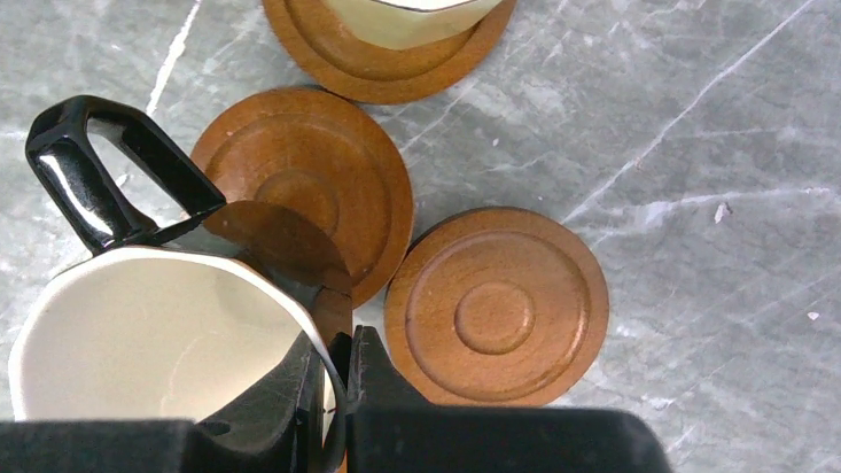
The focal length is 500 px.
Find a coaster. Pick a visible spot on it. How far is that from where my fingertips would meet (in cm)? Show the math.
Where the fingertips would meet: at (344, 336), depth ≈ 14.9 cm
Coaster: at (370, 74), depth ≈ 21.5 cm
Forward = object depth - fingertip depth = 21.5 - 14.9 = 6.6 cm
Right of the fingertips ≈ 0.9 cm
Down from the fingertips ≈ -10.5 cm
Distance = √(forward² + right² + down²) = √(6.6² + 0.9² + (-10.5)²) = 12.4 cm
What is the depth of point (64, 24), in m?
0.222
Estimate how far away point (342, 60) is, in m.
0.214
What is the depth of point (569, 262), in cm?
23.6
